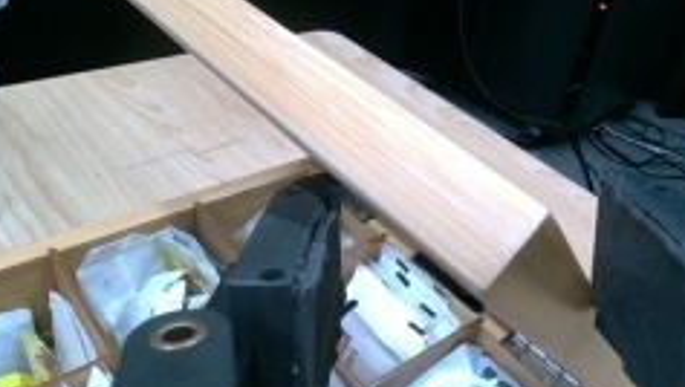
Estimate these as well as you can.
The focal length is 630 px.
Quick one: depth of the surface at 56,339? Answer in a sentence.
In camera coordinates, the surface at 56,339 has a depth of 28.7 cm.
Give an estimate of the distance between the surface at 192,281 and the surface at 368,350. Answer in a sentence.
As the crow flies, the surface at 192,281 to the surface at 368,350 is 8.7 cm.
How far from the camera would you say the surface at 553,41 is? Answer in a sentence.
The surface at 553,41 appears at a camera distance of 162.0 cm.
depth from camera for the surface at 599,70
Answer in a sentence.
In this image, the depth of the surface at 599,70 is roughly 168.4 cm.
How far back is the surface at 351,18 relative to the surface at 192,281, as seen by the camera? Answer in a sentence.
The distance from the camera to the surface at 351,18 exceeds that to the surface at 192,281 by 118.5 cm.
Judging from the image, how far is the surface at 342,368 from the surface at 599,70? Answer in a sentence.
Taking depth into account, the surface at 342,368 and the surface at 599,70 are 165.1 cm apart.
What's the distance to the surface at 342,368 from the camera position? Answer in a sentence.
The image puts the surface at 342,368 at a depth of 25.9 cm.
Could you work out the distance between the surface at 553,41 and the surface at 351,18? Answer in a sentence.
distance from the surface at 553,41 to the surface at 351,18 is roughly 56.0 cm
